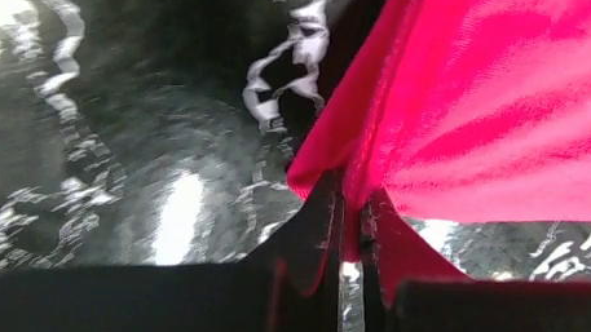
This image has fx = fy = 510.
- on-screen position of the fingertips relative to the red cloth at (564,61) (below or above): below
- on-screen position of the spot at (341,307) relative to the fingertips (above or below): below
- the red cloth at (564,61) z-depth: 14.7 cm
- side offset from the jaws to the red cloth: right by 6.1 cm
